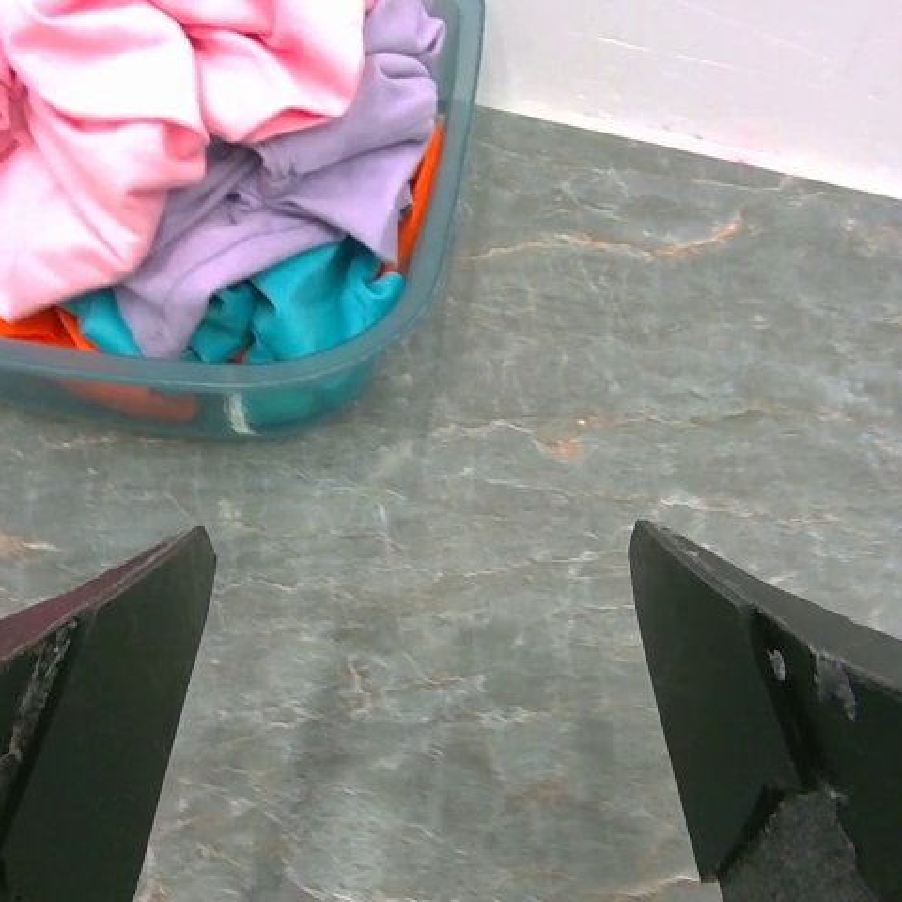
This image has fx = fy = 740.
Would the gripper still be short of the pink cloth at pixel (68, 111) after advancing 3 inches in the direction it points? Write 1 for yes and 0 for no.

1

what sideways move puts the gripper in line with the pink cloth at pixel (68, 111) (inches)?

left 4.5 inches

